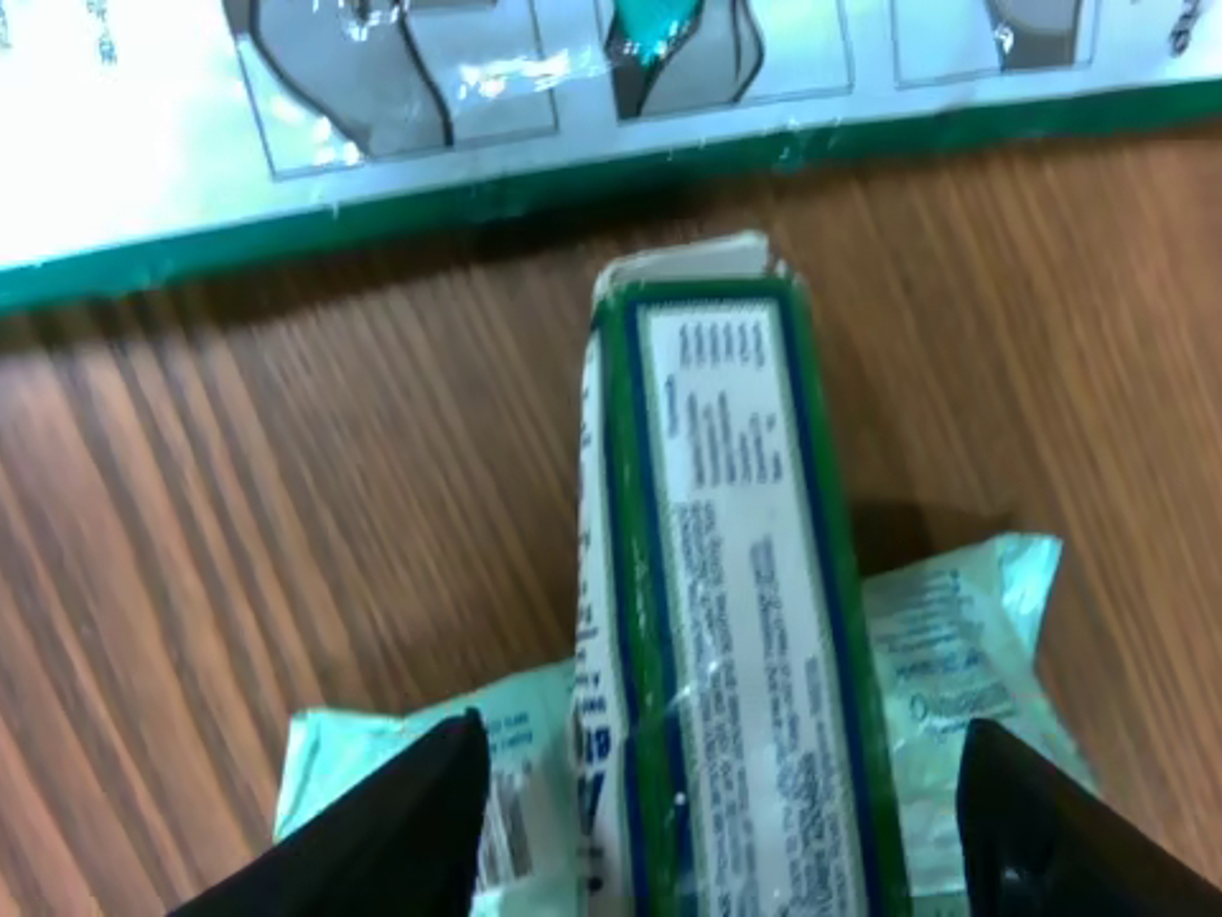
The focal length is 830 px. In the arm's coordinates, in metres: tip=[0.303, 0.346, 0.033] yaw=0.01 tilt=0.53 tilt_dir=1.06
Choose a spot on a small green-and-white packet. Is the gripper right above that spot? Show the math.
Small green-and-white packet: pixel (719, 587)
Spot straight below the gripper: (721, 759)
Offset right in the image ≈ -0.001 m
Offset up in the image ≈ 0.020 m
Image right, in the arm's axes = (cos(yaw), sin(yaw)) = (cos(0.01), sin(0.01)) = (1.000, 0.010)
Image up, in the arm's axes = (-sin(yaw), cos(yaw)) = (-0.010, 1.000)
Move = offset right * image right + offset up * image up = -0.001 * (1.000, 0.010) + 0.020 * (-0.010, 1.000) = (-0.001, 0.020) m
New position = tip + move = (0.303, 0.346) + (-0.001, 0.020) = (0.302, 0.366) m
Distance to move = sqrt((-0.001)^2 + 0.020^2) = 0.02002 m
Lined up (within 0.02 m)? 0.02002 >= 0.02, so no
